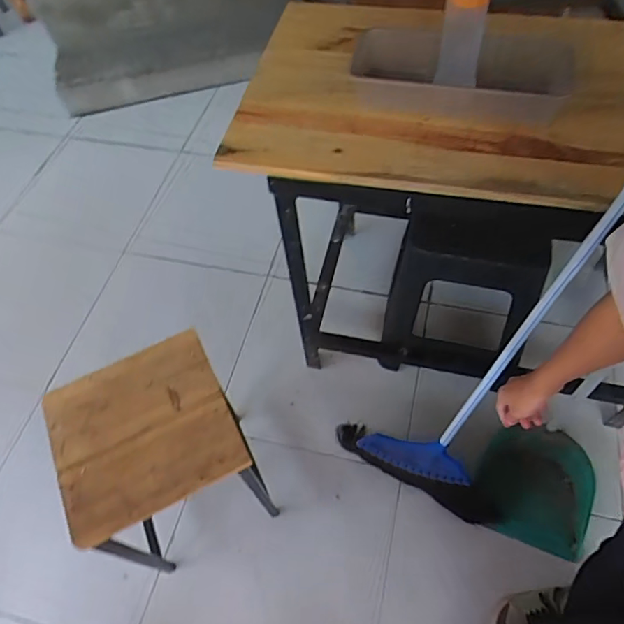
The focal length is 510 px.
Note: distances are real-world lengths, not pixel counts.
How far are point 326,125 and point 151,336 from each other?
0.988m

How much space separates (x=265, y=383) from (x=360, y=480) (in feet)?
1.154

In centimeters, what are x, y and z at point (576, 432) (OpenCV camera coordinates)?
(66.4, 30.1, 127.0)

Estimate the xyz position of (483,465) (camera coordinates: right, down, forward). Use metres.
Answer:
(0.402, 0.358, 1.190)

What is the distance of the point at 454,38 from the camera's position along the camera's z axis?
81.2cm

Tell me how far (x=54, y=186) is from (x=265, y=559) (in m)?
1.408

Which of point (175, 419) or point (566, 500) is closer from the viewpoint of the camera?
point (175, 419)

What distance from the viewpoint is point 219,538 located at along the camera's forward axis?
46.74 inches

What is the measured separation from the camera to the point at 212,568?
115.8cm

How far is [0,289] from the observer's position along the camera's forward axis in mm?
1630

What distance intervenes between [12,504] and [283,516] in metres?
0.641

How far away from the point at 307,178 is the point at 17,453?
3.482 ft

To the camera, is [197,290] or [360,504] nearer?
[360,504]

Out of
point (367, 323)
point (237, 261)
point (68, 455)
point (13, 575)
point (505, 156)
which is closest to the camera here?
point (505, 156)

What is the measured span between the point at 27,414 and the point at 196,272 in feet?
2.013

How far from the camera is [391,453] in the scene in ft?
3.797

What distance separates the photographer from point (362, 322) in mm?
1454

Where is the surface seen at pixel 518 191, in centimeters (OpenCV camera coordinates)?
(30.4, -17.6, 73.7)

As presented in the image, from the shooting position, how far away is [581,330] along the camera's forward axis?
1.706 ft

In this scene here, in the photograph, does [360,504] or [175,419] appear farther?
[360,504]

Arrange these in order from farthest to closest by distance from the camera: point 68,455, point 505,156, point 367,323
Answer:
point 367,323 → point 68,455 → point 505,156

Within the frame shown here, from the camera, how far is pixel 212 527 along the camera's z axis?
1191 mm

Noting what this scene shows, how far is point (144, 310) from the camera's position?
5.184ft
